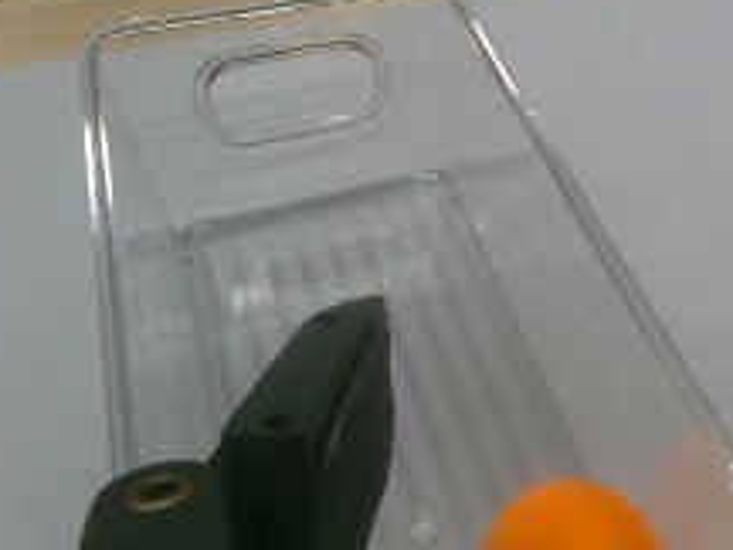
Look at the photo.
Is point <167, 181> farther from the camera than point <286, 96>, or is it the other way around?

point <286, 96>

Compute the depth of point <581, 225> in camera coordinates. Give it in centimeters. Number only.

15.3

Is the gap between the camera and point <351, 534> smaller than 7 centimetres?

No

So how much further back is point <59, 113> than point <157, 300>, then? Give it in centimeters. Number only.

6.2

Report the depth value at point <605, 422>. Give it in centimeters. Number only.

20.1

